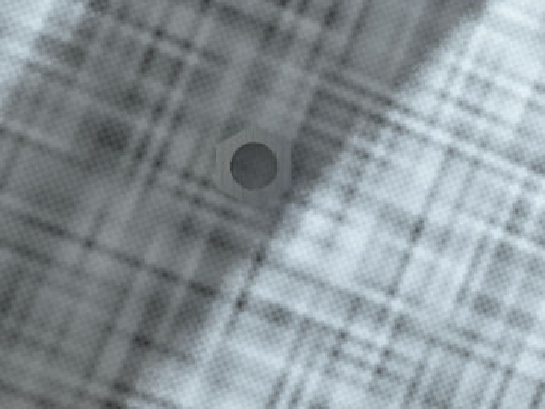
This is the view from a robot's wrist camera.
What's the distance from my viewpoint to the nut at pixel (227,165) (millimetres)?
about 176 mm

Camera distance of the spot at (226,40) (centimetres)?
about 18.5 cm

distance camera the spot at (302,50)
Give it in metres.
about 0.185 m

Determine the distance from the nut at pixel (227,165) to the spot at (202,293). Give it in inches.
about 1.5 in

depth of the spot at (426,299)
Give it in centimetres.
about 18.7 cm

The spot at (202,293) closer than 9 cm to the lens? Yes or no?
no

